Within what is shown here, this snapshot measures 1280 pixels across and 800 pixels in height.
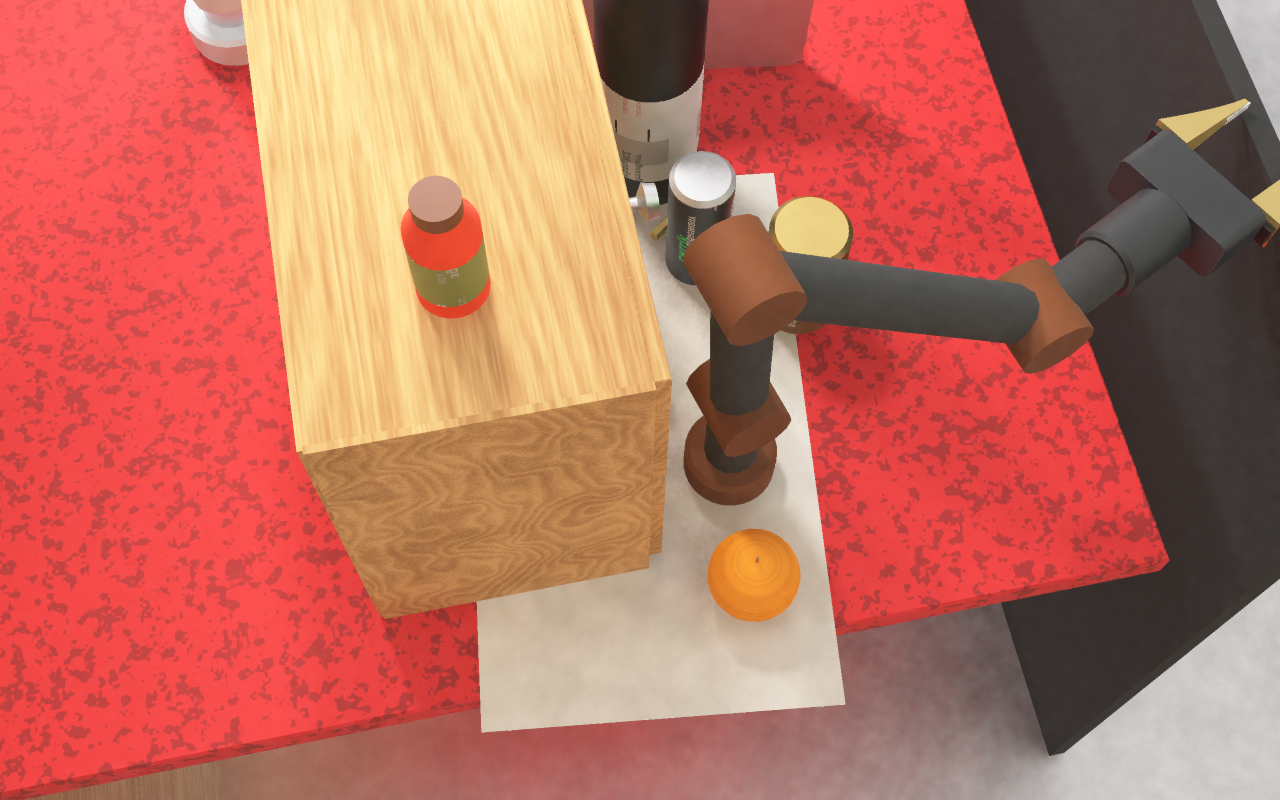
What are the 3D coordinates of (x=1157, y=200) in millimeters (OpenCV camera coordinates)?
(375, -145, 1122)

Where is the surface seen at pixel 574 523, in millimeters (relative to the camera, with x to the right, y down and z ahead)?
(-46, 87, 1096)

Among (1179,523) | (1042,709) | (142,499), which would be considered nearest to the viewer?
(142,499)

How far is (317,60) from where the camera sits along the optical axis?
39.99 inches

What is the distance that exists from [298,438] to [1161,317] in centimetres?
85.4

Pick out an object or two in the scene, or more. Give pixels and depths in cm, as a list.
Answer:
- can (696,204): 120.8 cm

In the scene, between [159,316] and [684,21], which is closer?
[684,21]

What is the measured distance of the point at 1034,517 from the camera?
1243 millimetres

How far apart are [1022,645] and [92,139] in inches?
50.70

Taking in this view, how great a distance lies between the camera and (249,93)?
55.42 inches

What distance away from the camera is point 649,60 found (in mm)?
1170

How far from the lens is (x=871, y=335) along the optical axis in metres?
1.310

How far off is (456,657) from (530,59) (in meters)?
0.462

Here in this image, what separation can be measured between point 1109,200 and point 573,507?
0.699m

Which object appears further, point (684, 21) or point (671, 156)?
point (671, 156)

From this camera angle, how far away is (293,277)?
948 mm

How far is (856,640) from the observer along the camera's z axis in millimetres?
2040

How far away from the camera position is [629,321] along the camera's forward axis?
3.075 ft
